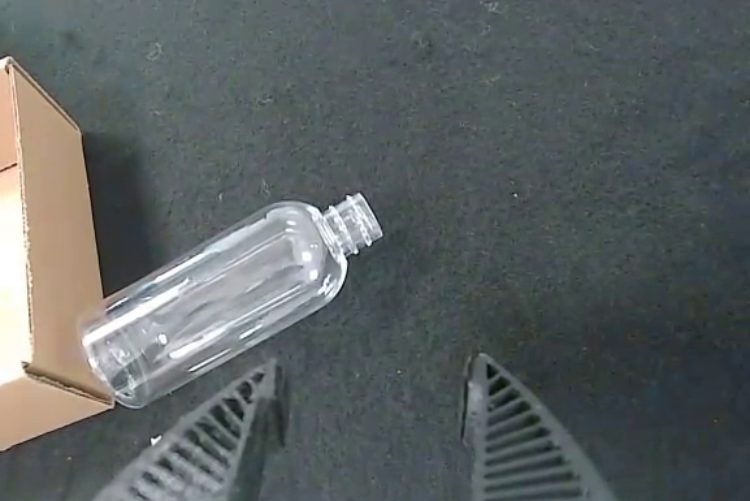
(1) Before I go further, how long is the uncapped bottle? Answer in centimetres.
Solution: 10.9 cm
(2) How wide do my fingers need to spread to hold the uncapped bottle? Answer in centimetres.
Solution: 4.1 cm
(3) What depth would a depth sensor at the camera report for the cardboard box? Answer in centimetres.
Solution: 23.2 cm
